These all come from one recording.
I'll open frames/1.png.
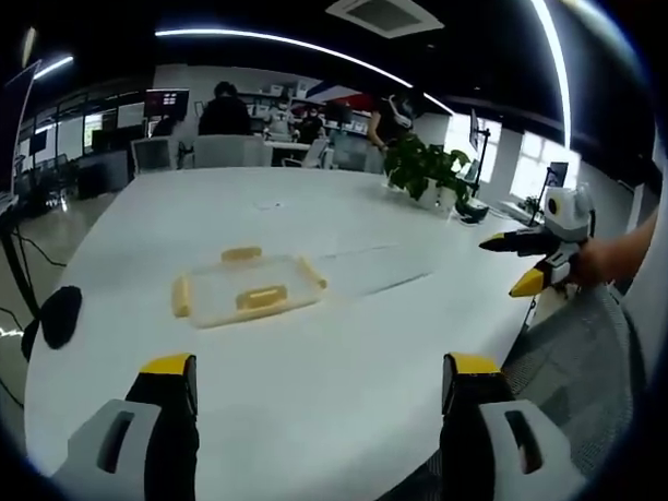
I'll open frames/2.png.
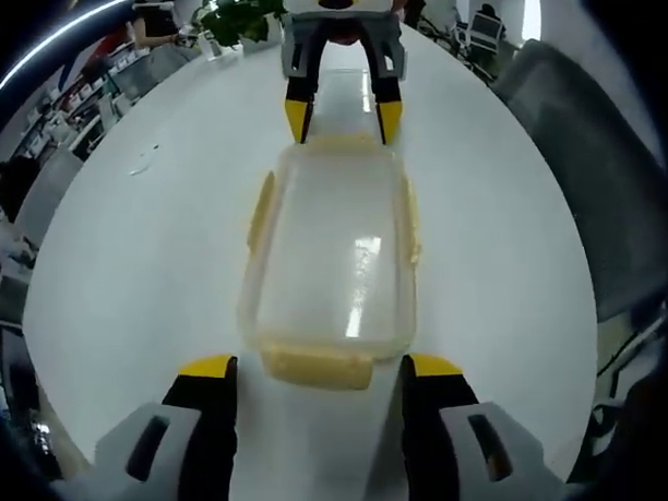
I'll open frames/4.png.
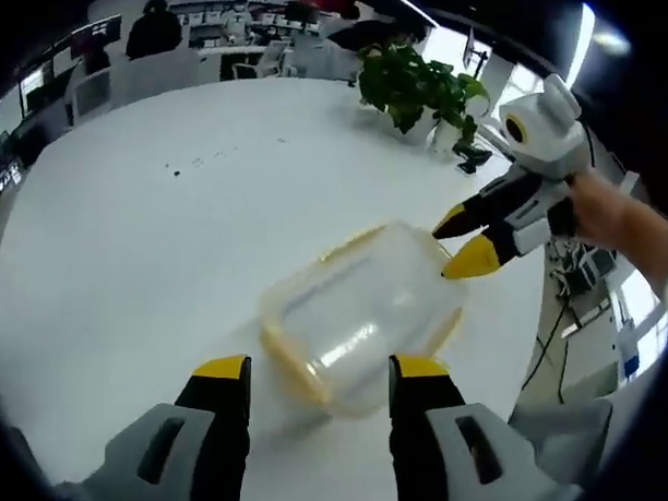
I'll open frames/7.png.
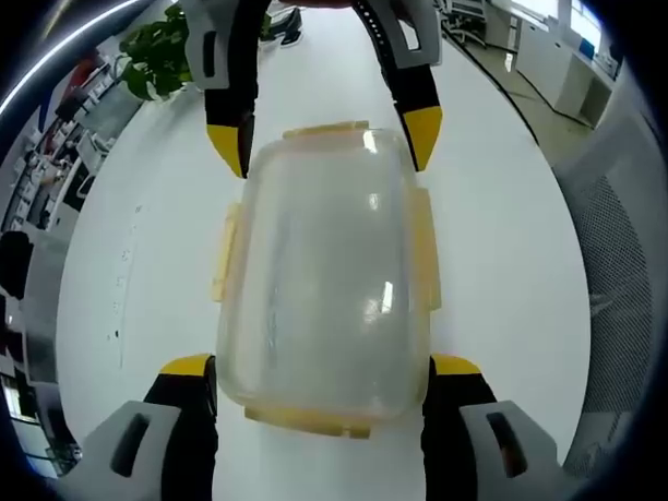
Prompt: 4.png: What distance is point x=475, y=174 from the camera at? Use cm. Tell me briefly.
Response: In camera coordinates, point x=475, y=174 has a depth of 62.4 centimeters.

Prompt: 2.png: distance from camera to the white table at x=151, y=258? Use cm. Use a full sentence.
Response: Relative to the camera, the white table at x=151, y=258 sits at a depth of 17.4 centimeters.

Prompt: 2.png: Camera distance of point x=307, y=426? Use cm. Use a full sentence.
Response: From the look of it, point x=307, y=426 is 10.9 centimeters from the camera.

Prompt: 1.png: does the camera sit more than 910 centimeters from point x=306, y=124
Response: No

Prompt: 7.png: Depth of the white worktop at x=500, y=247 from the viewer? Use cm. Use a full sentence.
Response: The estimated depth of the white worktop at x=500, y=247 from the camera is 16.1 centimeters.

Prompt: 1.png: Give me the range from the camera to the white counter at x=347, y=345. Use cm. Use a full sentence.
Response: From the lens, the white counter at x=347, y=345 is about 23.8 centimeters away.

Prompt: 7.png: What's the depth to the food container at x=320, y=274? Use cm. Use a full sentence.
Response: The food container at x=320, y=274 appears at a camera distance of 13.6 centimeters.

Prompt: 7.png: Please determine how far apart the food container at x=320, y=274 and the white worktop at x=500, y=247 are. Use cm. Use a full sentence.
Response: The vector from the food container at x=320, y=274 to the white worktop at x=500, y=247 has a length of 15.3 centimeters.

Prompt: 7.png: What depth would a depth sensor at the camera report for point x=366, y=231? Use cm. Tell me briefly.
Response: The camera sees point x=366, y=231 at a depth of 13.9 centimeters.

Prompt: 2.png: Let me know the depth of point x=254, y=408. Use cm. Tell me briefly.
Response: The camera sees point x=254, y=408 at a depth of 11.5 centimeters.

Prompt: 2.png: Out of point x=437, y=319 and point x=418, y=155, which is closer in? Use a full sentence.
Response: Out of point x=437, y=319 and point x=418, y=155, closest to the camera is point x=437, y=319.

